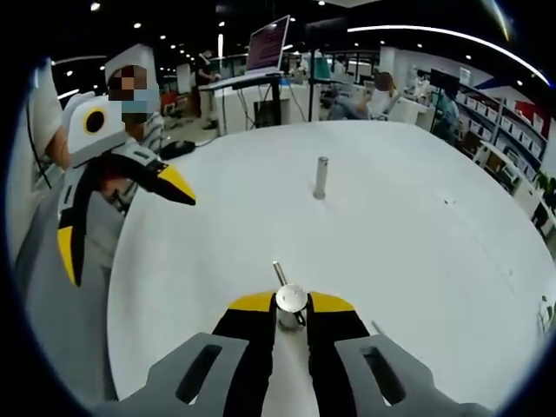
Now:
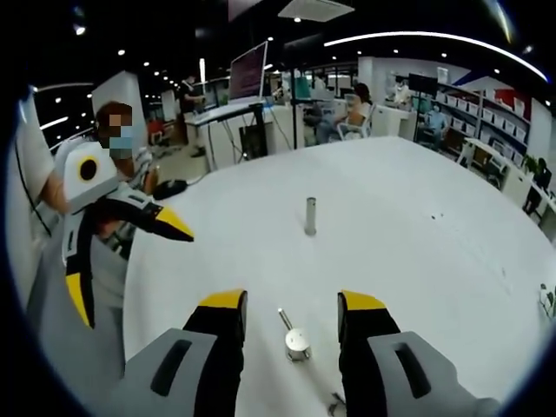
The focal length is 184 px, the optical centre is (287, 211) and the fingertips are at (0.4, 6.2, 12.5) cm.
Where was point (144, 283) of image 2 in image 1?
[138, 242]
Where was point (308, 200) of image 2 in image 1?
[320, 159]
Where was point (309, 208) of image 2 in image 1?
[320, 168]
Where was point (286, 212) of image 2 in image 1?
[295, 175]
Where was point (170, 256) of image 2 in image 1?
[169, 214]
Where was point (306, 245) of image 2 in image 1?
[312, 207]
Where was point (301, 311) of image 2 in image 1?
[298, 271]
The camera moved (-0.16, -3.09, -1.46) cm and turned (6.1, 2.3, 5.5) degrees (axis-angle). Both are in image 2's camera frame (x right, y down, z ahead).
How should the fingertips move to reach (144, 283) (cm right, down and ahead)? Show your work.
In image 1: (138, 242)
Lens distortion: too large to triangulate
Depth by eye ≈ 21.1 cm
Right of the camera ≈ -22.8 cm
Down from the camera ≈ 11.5 cm
From the fingertips = (right, down, depth) − fingertips = (-22.8, 11.5, 21.1) − (0.4, 6.2, 12.5) = (-23.2, 5.3, 8.6) cm
Is that point where the fingertips would close? no
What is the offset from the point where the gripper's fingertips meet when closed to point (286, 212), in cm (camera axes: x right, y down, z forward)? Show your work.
In image 1: (295, 175)
Lens distortion: small
Corrected for the turn = (295, 175) rotated by (-6.1, -2.3, -5.5) degrees = (285, 195)
Parallax in y = 195 − 212 = -17 px
Pixels from centre = 195 − 211 = -16 px
Depth = (focal length × move down − pixels from centre × move ahead) ÷ parallax = (184 × (-3.09) − (-16) × (-1.46)) ÷ (-17) = (-568.56 − 23.36) ÷ (-17) = -591.92 ÷ (-17) = 34.8 cm
Right of the camera = (x − centre x) × depth ÷ focal length = (286 − 287) × 34.8 ÷ 184 = -0.2 cm
Down from the camera = (y − centre y) × depth ÷ focal length = (212 − 211) × 34.8 ÷ 184 = 0.2 cm
From the fingertips = (right, down, depth) − fingertips = (-0.2, 0.2, 34.8) − (0.4, 6.2, 12.5) = (-0.6, -6.0, 22.3) cm
Is that point where the fingertips would close? no
